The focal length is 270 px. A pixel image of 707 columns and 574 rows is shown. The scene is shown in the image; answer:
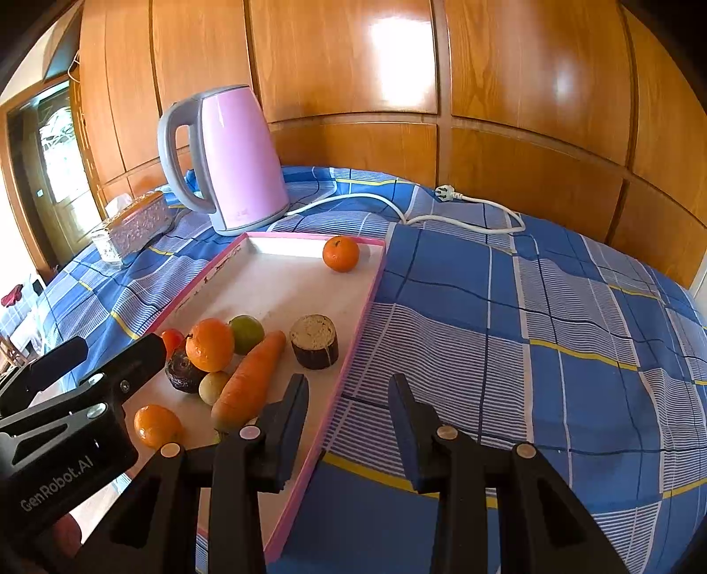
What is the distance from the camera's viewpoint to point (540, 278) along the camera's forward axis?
27.5 centimetres

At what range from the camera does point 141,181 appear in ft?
2.326

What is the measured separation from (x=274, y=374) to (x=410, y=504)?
134mm

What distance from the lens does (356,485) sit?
0.138 meters

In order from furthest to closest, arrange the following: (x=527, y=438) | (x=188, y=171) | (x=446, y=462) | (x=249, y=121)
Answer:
(x=188, y=171), (x=249, y=121), (x=527, y=438), (x=446, y=462)

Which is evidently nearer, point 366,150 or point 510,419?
point 510,419

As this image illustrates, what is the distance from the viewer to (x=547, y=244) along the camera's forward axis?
1.062 ft

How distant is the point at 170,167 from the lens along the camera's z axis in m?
0.268

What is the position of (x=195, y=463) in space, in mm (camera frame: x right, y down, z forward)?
(-45, 47, 62)

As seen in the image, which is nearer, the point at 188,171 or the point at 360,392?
the point at 360,392

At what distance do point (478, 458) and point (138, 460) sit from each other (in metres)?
0.223

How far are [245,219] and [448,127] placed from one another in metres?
0.376

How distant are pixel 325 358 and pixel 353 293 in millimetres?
87

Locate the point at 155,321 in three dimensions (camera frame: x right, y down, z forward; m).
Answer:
(-0.182, 0.013, 0.211)

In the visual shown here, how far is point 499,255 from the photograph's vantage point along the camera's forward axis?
30.7 centimetres

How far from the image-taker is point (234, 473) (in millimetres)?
57

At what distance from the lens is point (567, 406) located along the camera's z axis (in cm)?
15.4
